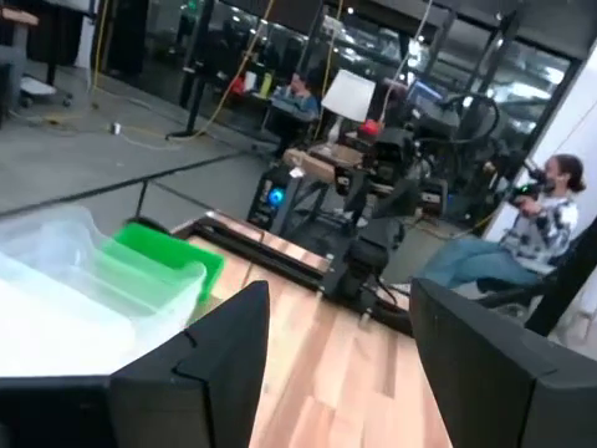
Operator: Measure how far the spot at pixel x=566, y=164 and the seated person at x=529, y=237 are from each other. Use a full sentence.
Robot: The distance separating the spot at pixel x=566, y=164 and the seated person at x=529, y=237 is roughly 1.6 feet.
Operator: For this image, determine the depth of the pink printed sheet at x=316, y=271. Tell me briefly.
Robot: I don't see a pink printed sheet.
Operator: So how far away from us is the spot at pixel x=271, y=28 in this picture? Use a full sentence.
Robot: The spot at pixel x=271, y=28 appears at a camera distance of 15.1 feet.
